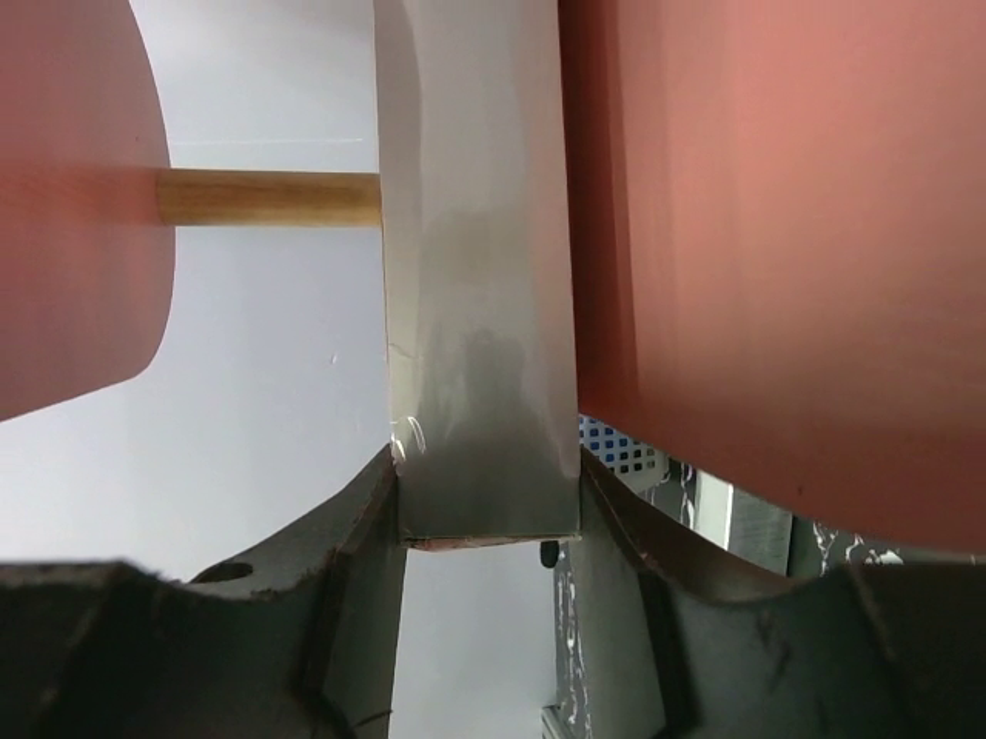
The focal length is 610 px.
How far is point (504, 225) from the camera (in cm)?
12.3
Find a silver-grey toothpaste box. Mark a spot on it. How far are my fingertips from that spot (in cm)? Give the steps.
Where the fingertips would meet: pixel (491, 454), depth ≈ 14.9 cm
Silver-grey toothpaste box: pixel (479, 308), depth ≈ 12.2 cm
Ahead = object depth - fingertip depth = 12.2 - 14.9 = -2.7 cm
Right of the fingertips ≈ -0.2 cm
Down from the fingertips ≈ -3.3 cm
Straight-line distance = √(ahead² + right² + down²) = √((-2.7)² + (-0.2)² + (-3.3)²) = 4.3 cm
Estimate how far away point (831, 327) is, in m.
0.075
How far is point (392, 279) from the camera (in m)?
0.122
